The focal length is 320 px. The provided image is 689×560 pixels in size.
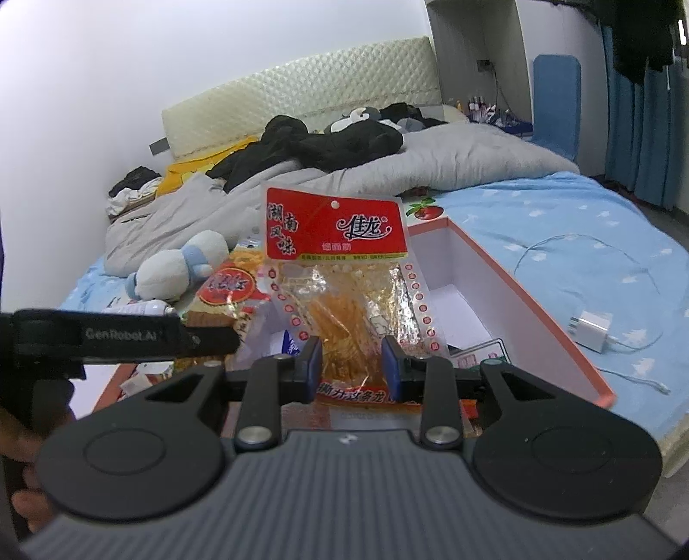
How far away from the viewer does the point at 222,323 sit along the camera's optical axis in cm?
20.4

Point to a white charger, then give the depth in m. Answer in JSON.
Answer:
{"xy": [592, 330], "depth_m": 0.296}

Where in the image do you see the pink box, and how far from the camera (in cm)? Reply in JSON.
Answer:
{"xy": [538, 310], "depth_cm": 24.3}

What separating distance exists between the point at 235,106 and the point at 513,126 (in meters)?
1.682

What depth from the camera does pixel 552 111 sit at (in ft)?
4.193

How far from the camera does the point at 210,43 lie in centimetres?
155.9

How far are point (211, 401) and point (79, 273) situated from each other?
198.0cm

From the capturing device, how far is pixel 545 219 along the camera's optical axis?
0.566 meters

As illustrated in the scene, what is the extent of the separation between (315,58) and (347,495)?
207.1 cm

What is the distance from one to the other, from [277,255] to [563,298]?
0.415 m

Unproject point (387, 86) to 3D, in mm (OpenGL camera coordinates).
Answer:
(237, 1105, -1720)

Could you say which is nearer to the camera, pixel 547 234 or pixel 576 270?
pixel 576 270

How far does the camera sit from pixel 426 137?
96.8cm

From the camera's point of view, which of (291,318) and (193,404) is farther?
(291,318)

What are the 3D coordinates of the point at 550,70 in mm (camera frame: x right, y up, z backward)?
(1031, 1012, -1160)

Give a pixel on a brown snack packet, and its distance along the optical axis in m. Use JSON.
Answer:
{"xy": [228, 293], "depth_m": 0.221}

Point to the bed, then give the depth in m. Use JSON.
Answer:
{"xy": [581, 216], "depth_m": 0.549}

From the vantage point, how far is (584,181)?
65.1cm

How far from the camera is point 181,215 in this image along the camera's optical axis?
959 mm

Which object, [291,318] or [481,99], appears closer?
[291,318]

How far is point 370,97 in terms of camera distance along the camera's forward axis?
68.93 inches
